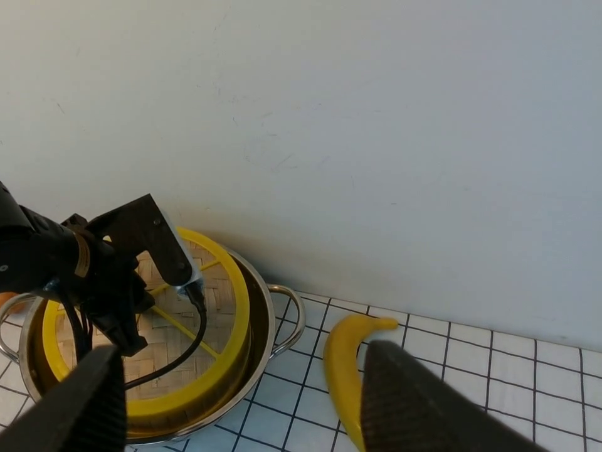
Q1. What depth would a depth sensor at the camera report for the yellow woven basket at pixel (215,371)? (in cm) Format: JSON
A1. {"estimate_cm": 55.7}

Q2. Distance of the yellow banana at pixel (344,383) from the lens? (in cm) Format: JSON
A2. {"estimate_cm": 60.9}

